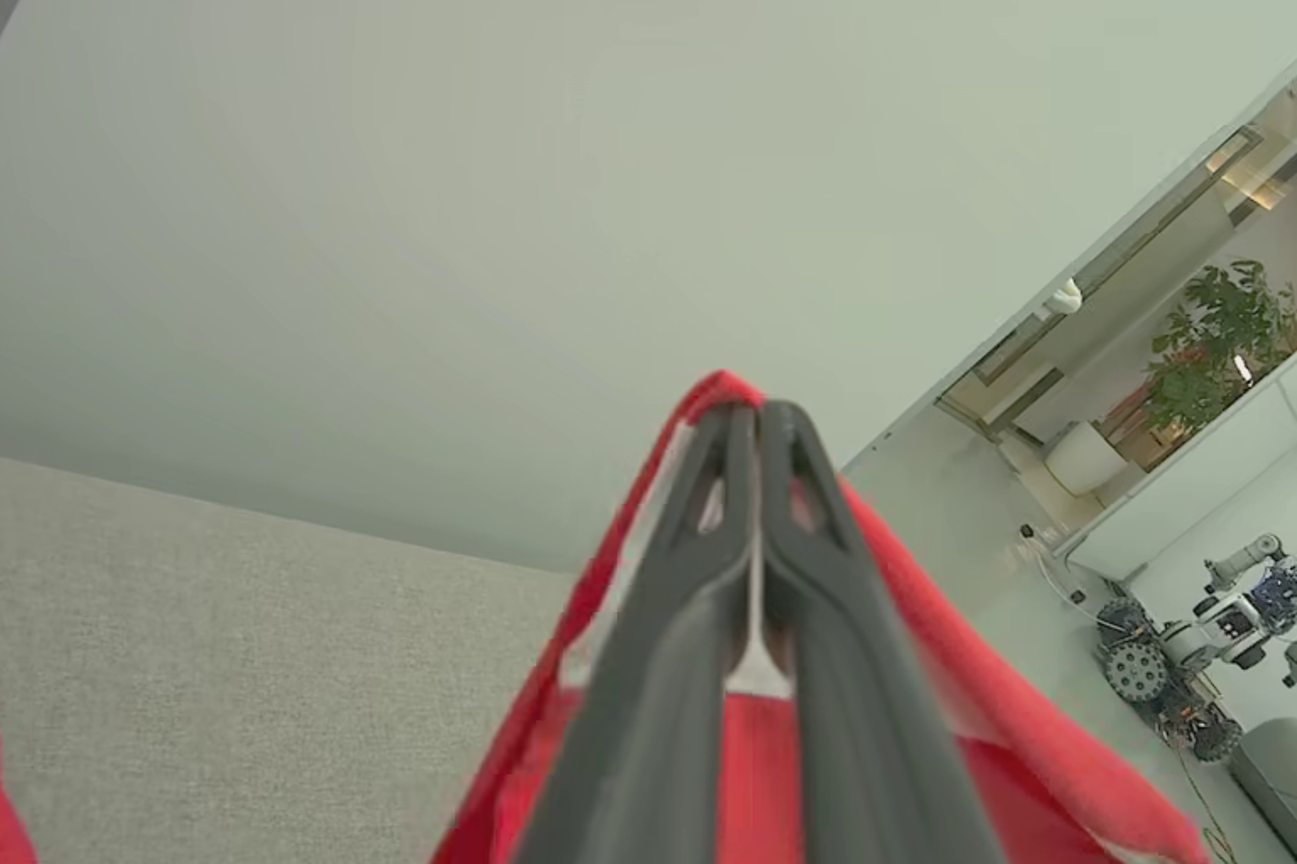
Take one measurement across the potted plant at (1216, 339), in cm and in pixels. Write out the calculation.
Physical span ≈ 78.9 cm
Edge pixels: (1145, 412), (1270, 286)
Span in the image = √((1270 − 1145)² + (412 − 286)²) = 177 px
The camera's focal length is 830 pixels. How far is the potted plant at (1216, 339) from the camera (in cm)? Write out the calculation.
Distance from the camera = focal length × physical span / span in the image = 830 × 78.9 / 177 = 370.0 cm
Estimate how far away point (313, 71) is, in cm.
55.0
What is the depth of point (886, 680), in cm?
6.8
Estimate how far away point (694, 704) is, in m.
0.067
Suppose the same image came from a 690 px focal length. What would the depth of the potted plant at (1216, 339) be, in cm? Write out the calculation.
Distance from the camera = focal length × physical span / span in the image = 690 × 78.9 / 177 = 307.6 cm
